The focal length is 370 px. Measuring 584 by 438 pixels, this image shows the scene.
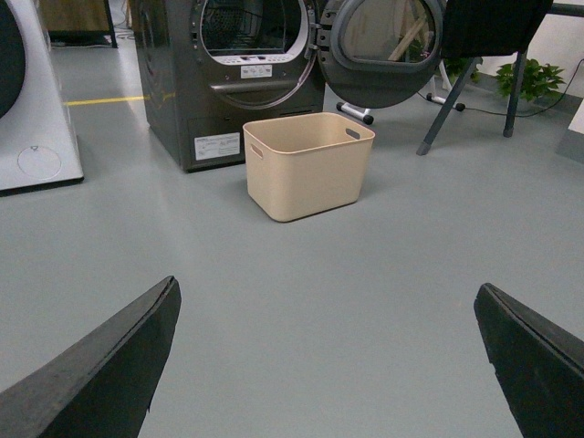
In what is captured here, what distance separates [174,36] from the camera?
115.2cm

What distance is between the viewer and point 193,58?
1.209m

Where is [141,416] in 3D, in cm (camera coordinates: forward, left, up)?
(8.4, 3.5, -4.5)

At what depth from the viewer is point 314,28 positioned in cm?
133.3

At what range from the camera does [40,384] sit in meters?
0.062

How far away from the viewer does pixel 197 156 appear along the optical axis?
137.9cm

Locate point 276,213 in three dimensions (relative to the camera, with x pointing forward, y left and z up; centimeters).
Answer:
(115.3, 4.7, 3.3)

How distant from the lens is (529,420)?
79 mm

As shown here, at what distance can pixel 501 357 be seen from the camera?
0.288 feet

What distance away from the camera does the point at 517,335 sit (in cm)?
8.4

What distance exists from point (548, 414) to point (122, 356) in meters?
0.088
